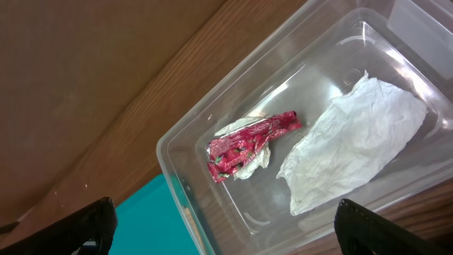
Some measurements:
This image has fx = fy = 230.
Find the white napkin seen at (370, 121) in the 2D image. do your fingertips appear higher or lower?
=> lower
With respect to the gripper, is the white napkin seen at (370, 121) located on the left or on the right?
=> right
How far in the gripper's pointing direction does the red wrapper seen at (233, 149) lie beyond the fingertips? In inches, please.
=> 7.9
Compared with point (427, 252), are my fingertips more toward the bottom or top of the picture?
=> top
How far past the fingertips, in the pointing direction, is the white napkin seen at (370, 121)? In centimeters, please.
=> 17.1
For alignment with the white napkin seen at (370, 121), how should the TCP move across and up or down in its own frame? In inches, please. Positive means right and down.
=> (+6.6, +1.3)
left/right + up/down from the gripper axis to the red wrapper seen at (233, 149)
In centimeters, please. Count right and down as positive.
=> (+1.2, +8.7)
